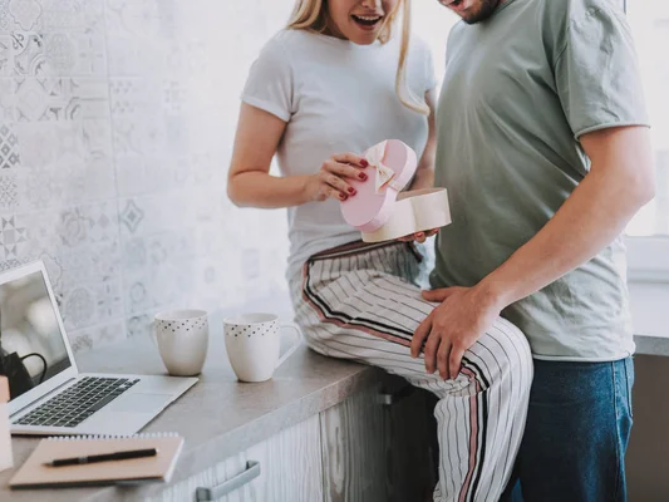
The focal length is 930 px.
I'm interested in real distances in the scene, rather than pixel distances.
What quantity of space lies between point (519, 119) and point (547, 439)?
470 mm

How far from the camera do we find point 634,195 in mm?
1241

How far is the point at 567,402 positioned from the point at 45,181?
2.97 feet

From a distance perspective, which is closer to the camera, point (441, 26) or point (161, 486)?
point (161, 486)

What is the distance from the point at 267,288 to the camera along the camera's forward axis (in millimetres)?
2086

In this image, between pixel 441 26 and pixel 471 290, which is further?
pixel 441 26

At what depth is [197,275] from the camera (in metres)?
1.88

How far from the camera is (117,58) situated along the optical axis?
5.43 ft

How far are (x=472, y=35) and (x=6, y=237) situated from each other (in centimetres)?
81

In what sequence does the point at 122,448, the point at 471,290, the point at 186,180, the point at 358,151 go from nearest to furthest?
the point at 122,448 < the point at 471,290 < the point at 358,151 < the point at 186,180

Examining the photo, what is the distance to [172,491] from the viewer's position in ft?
3.70

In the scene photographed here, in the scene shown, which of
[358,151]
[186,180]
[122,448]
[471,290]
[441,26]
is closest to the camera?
[122,448]

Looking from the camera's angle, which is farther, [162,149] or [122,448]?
[162,149]

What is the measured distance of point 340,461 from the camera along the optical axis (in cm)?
145

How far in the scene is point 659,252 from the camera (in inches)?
77.9

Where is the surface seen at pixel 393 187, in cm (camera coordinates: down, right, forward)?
(-9, 8, 130)

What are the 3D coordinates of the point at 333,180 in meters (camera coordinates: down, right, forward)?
(-0.10, 0.00, 1.35)

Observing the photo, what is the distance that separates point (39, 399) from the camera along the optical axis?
4.30 ft

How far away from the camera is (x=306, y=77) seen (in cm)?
151

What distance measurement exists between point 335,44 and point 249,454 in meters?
0.70

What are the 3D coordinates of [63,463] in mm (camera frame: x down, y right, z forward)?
(245, -313, 1066)

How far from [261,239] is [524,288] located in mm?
893

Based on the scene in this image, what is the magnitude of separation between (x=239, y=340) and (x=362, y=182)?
0.98 ft
